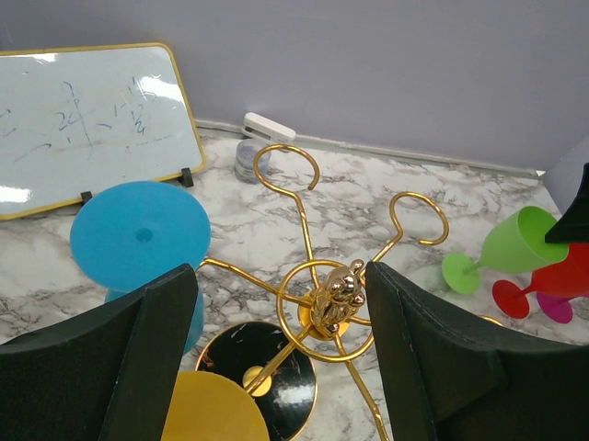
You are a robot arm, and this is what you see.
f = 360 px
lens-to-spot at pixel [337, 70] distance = 63.4 centimetres.
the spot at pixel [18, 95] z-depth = 47.2 centimetres.
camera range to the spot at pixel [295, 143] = 72.6 centimetres.
